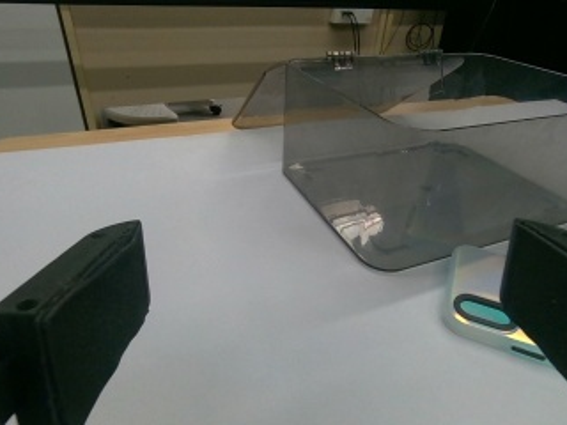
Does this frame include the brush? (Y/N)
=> N.
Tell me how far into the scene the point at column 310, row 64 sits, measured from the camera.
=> About 328 mm from the camera.
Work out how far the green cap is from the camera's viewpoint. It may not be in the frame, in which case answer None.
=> None
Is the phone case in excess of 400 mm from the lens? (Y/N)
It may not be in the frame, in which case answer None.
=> N.
